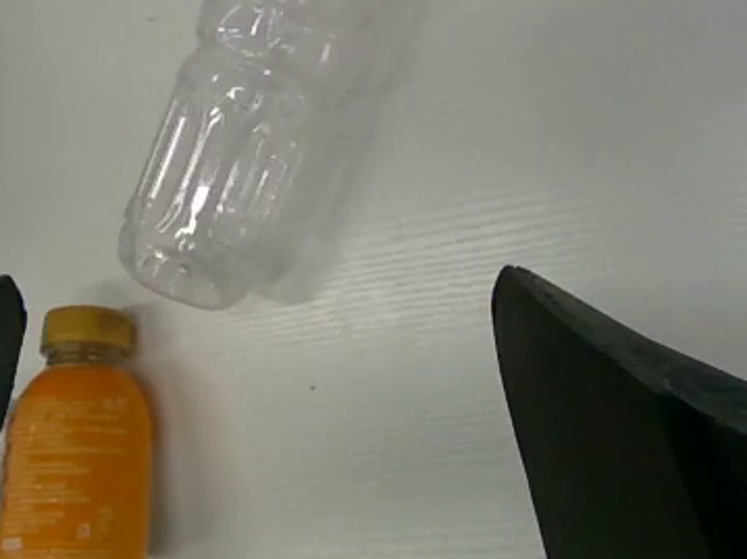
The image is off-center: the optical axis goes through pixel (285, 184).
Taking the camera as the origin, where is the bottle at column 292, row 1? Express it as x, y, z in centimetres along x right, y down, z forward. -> (0.3, -7.4, 33.1)
